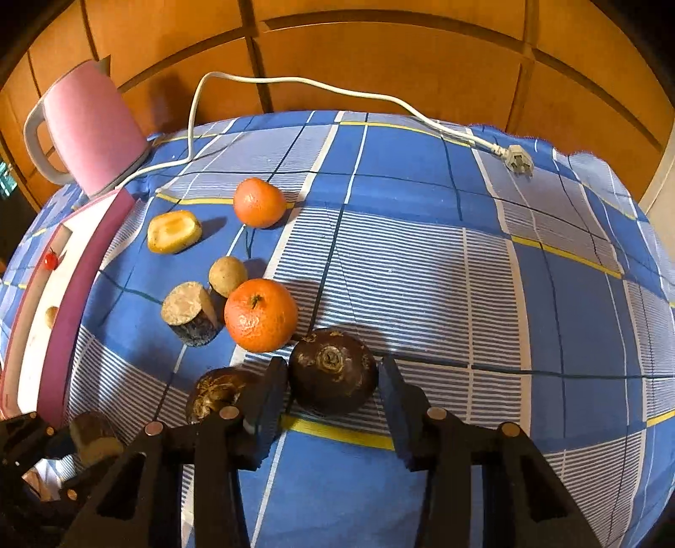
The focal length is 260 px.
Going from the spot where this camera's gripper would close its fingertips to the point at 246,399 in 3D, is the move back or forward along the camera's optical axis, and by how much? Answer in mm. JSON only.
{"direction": "back", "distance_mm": 45}

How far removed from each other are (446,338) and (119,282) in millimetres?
255

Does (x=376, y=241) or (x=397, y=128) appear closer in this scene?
(x=376, y=241)

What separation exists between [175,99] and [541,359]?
0.61 metres

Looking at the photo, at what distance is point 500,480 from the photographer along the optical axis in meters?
0.05

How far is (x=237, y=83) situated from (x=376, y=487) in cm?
49.8

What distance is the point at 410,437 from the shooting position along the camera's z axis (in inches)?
2.74

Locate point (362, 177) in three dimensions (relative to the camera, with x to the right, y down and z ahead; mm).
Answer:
(27, -104, 213)

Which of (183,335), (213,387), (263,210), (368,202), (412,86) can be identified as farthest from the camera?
(412,86)

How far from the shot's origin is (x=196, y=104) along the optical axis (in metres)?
0.21

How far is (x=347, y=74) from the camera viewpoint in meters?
0.27

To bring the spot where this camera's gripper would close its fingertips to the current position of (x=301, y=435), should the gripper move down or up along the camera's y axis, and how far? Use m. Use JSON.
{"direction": "down", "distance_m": 0.034}

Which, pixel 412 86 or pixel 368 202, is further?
pixel 412 86

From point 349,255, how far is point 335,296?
1.29 inches

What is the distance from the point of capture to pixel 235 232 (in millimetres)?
192

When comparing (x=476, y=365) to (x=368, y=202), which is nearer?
(x=476, y=365)

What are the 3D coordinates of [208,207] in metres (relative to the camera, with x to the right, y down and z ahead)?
(-0.114, -0.081, 0.211)

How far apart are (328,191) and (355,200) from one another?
0.03 m

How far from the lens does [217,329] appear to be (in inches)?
5.87

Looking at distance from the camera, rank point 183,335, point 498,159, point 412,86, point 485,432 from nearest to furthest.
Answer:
point 485,432, point 183,335, point 498,159, point 412,86

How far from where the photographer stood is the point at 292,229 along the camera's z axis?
18.8 centimetres

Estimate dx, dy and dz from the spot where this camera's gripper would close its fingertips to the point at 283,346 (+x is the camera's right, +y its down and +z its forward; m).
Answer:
(-0.029, -0.007, 0.013)

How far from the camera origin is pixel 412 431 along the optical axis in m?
0.07

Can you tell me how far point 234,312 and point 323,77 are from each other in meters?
0.35

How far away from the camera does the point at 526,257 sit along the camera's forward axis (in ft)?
0.52

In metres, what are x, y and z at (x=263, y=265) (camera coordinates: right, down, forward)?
(-0.047, -0.020, 0.173)

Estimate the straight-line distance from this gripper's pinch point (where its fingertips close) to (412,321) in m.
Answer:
0.05
